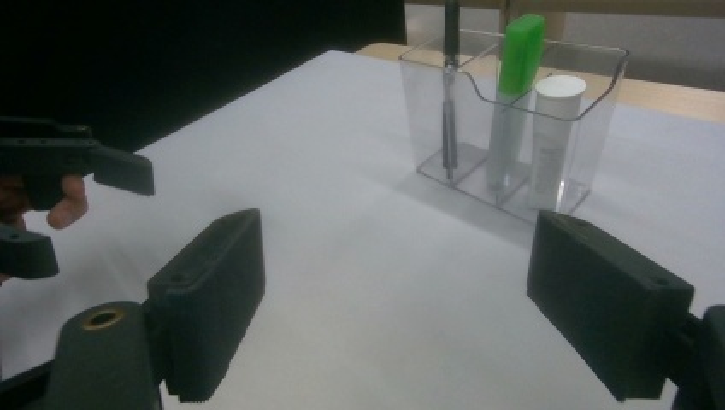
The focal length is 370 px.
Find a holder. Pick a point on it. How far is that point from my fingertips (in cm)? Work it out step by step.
Where the fingertips would meet: at (391, 226), depth: about 11.2 cm
Holder: at (517, 158), depth: about 23.3 cm
Forward = object depth - fingertip depth = 23.3 - 11.2 = 12.1 cm
Right of the fingertips: about 8.9 cm
Down from the fingertips: about -3.6 cm
Straight-line distance = sqrt(forward^2 + right^2 + down^2) = sqrt(12.1^2 + 8.9^2 + (-3.6)^2) = 15.4 cm
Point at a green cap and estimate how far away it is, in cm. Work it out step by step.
Pixel: (524, 29)
Edges: (502, 51), (540, 57)
Span in pixels = sqrt((540 - 502)^2 + (57 - 51)^2) = 38 px
True span: about 2.3 cm
Depth = focal length * true span / span in pixels = 370 * 2.3 / 38 = 22.4 cm
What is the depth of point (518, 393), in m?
0.181
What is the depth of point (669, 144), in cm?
29.2
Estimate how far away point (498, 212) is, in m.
0.274
